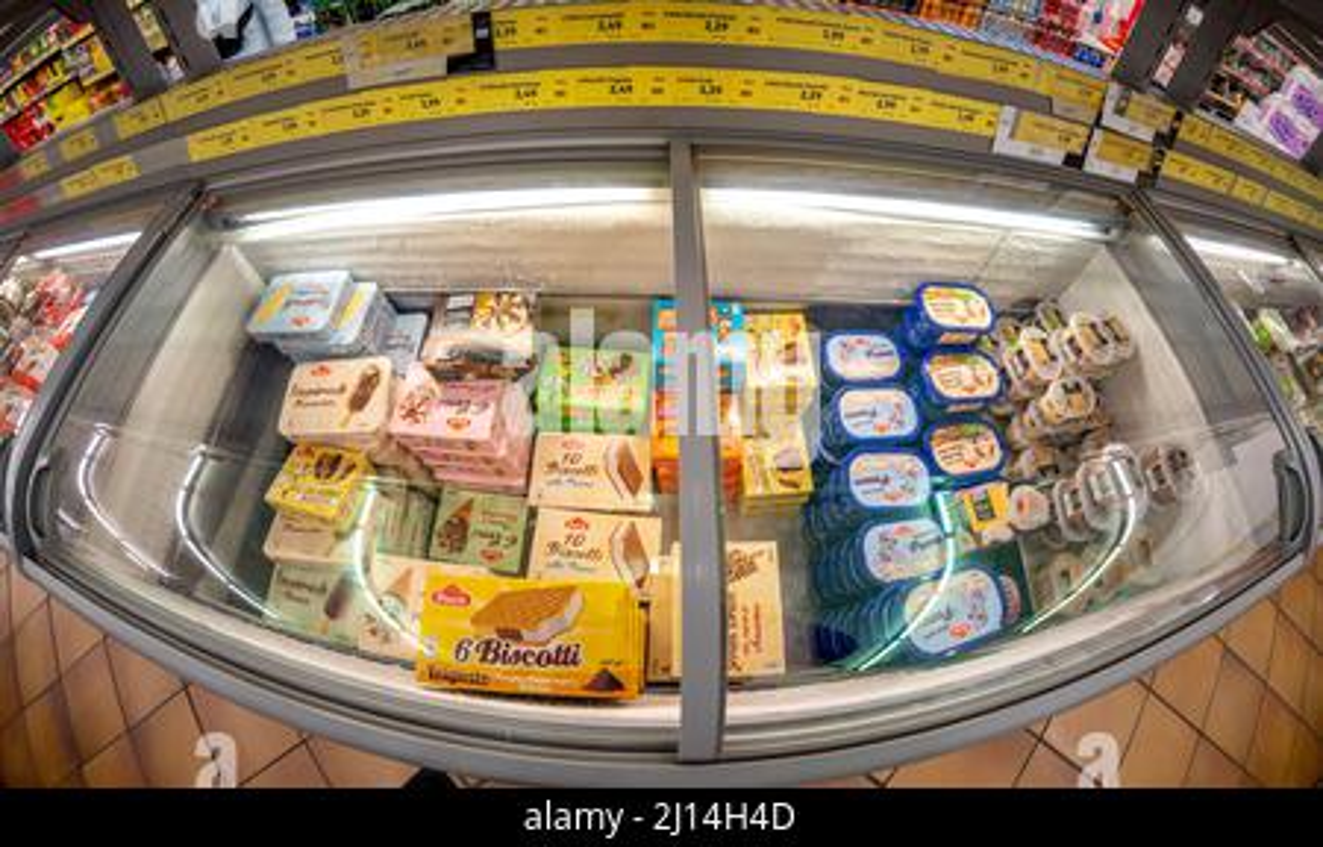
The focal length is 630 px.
Guess the length of the product on shelf at pixel (530, 636).
A) 24.1 centimeters
B) 5.7 centimeters
C) 11.7 centimeters
A
To pick up the glass freezer lid at pixel (965, 430), how wide is it across?
A) 32.1 centimeters
B) 95.8 centimeters
C) 55.4 centimeters
B
